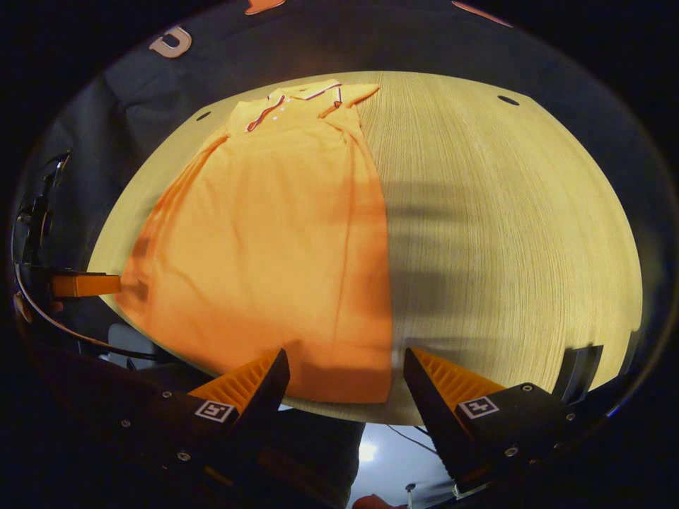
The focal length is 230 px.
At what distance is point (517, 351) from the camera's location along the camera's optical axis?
12.4cm

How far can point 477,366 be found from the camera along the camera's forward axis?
0.129 metres

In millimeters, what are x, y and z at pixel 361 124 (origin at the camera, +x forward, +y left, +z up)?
(268, -31, 207)

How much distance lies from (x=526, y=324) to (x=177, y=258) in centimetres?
36.3

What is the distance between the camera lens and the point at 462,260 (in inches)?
6.48

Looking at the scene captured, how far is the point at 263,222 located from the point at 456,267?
18.2cm

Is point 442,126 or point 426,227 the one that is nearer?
point 426,227

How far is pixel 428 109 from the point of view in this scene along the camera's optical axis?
277mm

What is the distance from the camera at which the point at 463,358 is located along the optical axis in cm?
13.4

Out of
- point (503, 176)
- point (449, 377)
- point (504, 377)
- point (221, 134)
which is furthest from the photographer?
point (221, 134)

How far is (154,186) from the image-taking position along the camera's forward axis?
1.094 ft

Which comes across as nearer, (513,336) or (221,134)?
(513,336)

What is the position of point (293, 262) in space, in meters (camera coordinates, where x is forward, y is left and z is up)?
(0.192, 0.040, -0.008)

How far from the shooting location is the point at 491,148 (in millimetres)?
211

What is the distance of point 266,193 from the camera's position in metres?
0.228

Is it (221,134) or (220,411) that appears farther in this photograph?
(221,134)

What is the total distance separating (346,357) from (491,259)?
0.481ft

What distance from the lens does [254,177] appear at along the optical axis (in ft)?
0.800

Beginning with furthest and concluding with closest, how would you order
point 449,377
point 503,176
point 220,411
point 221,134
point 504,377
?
point 221,134 > point 503,176 > point 504,377 > point 449,377 > point 220,411

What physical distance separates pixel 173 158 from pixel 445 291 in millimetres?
584

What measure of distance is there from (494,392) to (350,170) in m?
0.234

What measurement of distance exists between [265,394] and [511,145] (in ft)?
1.281

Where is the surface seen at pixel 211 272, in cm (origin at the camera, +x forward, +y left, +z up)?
(20.4, 13.0, -2.0)
